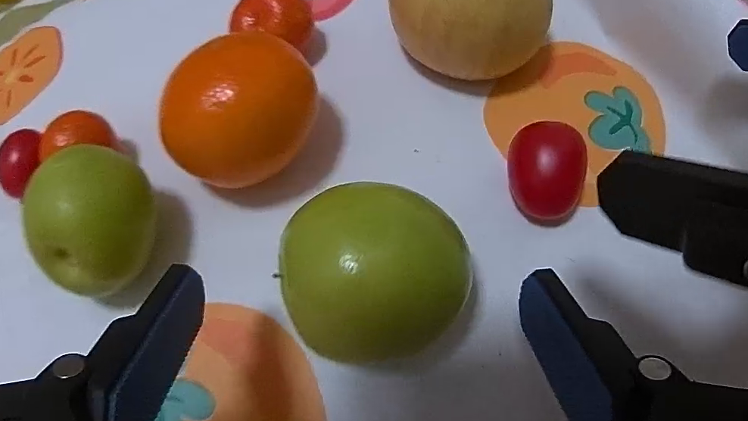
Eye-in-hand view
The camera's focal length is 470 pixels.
Input: Which object has less sideways clearance from the picture's left border, the green apple near [372, 263] or the red cherry tomato near [549, 154]?
A) the red cherry tomato
B) the green apple
Output: B
Input: If the green apple near [372, 263] were stacked directly on top of the red cherry tomato near [549, 154], which way would the green apple near [372, 263] have to shift sideways in the image: left or right?
A) right
B) left
Output: A
